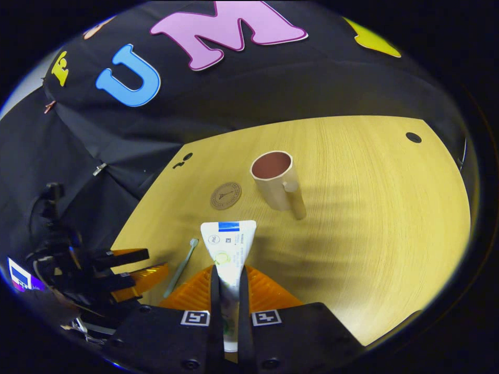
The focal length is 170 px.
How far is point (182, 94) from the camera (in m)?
0.498
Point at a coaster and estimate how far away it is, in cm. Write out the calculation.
Pixel: (225, 196)
Edges: (211, 205), (240, 186)
Size in the image = √((240 − 211)² + (205 − 186)²) = 35 px
Physical size ≈ 9.5 cm
Distance = focal length × physical size ÷ size in the image = 170 × 9.5 ÷ 35 = 46.1 cm
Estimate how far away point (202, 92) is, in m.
0.482
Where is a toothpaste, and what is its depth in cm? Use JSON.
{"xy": [228, 250], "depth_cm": 13.6}
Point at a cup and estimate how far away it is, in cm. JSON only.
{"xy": [273, 180], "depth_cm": 26.0}
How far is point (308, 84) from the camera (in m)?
0.348
